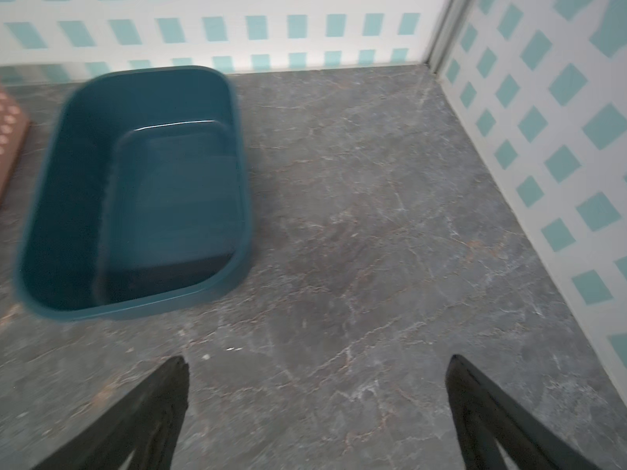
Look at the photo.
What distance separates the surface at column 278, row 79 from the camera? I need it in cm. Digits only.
38.9
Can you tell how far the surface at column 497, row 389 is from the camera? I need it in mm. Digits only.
74
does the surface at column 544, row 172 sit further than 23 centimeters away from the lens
yes
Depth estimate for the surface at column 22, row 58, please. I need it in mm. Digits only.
363
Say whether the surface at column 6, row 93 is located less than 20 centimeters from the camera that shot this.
no
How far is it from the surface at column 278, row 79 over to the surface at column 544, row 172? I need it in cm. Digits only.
37.3
